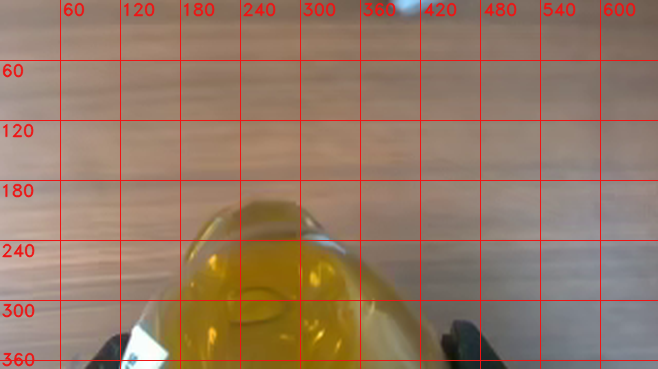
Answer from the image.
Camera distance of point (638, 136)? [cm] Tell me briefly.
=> Seen from the camera, point (638, 136) lies at a depth of 46.4 cm.
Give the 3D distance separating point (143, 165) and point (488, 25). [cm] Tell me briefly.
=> Measured point to point, point (143, 165) and point (488, 25) are 24.2 cm apart.
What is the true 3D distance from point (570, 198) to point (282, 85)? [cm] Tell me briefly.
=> distance from point (570, 198) to point (282, 85) is roughly 20.4 cm
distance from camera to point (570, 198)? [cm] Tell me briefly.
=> Point (570, 198) lies at roughly 44.9 cm from the camera.
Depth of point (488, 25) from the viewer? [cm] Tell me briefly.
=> Point (488, 25) is at a depth of 44.4 cm.
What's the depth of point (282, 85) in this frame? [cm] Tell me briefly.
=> The depth of point (282, 85) is 40.9 cm.
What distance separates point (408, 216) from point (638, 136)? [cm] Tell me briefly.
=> The actual distance between point (408, 216) and point (638, 136) is close to 17.6 cm.
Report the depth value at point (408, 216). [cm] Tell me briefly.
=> Seen from the camera, point (408, 216) lies at a depth of 42.1 cm.
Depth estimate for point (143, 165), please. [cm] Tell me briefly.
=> The z-distance from the camera to point (143, 165) is 38.6 cm.
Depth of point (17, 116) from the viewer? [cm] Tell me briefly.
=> The distance between the lens and point (17, 116) is 37.1 cm.
